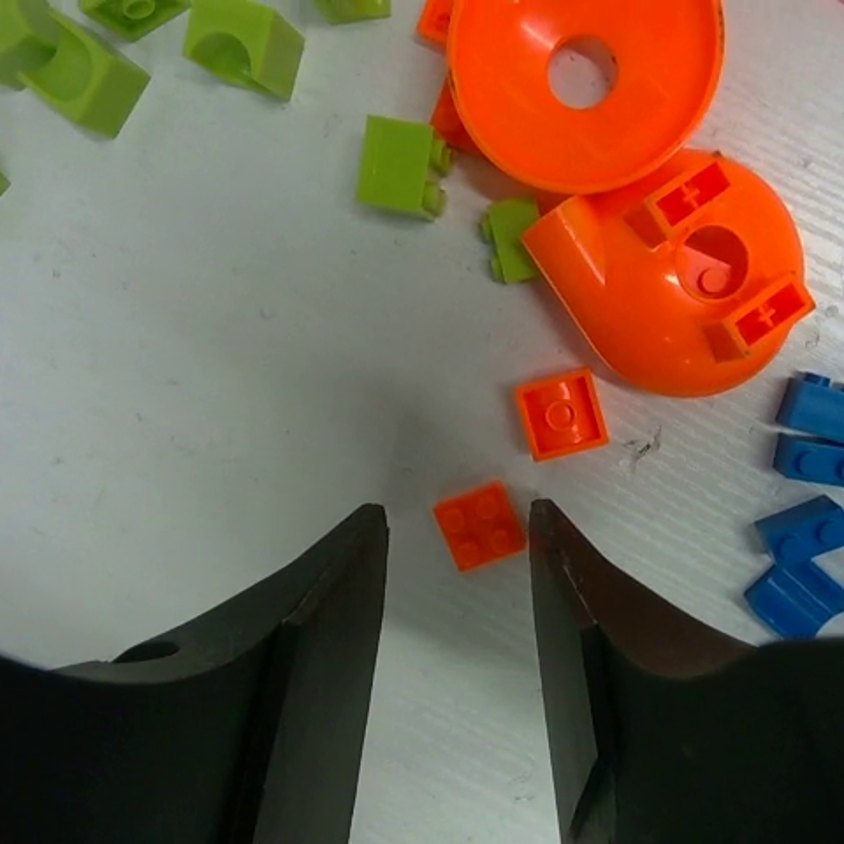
Question: Compared to the orange plate at (558, 148), is the blue brick at (823, 412) more to the left or to the right in this photo?
Answer: right

Question: Is the orange square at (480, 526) on the right-hand or left-hand side of the blue brick at (823, 412) in this picture?
Answer: left

Question: Which direction in the image, down or up, should the orange plate at (558, 148) be moved toward the orange square?
Answer: down

Question: On the screen, which way vertically is the blue brick at (823, 412) from the orange plate at (558, 148)? Up or down?
Answer: down

Question: Is 3.2 in of forward travel enough to carry the fingertips beyond the point where they line up with the orange plate at (558, 148)? Write 1 for yes and 0 for no.
Answer: 1

